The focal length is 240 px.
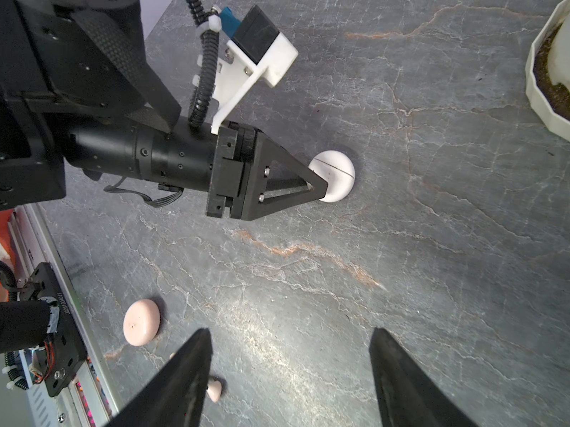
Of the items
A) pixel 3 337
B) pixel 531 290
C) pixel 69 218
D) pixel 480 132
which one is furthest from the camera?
pixel 69 218

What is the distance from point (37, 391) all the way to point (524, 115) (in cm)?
67.3

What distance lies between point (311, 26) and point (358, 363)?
0.377 m

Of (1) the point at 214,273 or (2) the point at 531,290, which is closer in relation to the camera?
(2) the point at 531,290

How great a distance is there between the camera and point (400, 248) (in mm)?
220

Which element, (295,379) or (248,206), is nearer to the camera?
(248,206)

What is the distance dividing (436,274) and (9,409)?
1.968 ft

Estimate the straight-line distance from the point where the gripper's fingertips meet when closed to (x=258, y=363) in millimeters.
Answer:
180

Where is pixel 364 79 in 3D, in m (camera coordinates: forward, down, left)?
(0.271, -0.144, -0.092)

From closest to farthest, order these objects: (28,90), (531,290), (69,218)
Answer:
(28,90) → (531,290) → (69,218)

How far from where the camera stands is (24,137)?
126 millimetres

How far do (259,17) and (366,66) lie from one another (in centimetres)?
15.9

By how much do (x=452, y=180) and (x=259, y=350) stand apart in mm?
242

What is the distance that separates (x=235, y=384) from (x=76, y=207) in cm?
41.0

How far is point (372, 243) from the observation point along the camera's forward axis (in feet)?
0.755

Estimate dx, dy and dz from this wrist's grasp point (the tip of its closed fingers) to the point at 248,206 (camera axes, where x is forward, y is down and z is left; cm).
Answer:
(9.0, -5.4, 3.0)

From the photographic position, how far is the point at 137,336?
0.956 ft

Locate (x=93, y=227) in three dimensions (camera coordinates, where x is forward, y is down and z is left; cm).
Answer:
(40.1, 2.1, 31.7)

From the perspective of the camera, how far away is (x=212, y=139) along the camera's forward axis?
0.580ft

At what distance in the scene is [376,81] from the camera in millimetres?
266

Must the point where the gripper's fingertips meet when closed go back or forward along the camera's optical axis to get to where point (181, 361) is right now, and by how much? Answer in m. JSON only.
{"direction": "back", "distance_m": 0.021}

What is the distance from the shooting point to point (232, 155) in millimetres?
169

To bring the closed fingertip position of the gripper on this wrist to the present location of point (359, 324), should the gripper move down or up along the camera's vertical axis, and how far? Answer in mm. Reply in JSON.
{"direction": "down", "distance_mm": 46}

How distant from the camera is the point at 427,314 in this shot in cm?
20.1

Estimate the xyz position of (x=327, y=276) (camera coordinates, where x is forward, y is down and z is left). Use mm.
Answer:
(239, 58, -43)

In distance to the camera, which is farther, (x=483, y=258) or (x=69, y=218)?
(x=69, y=218)

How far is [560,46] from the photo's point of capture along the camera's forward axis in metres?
0.187
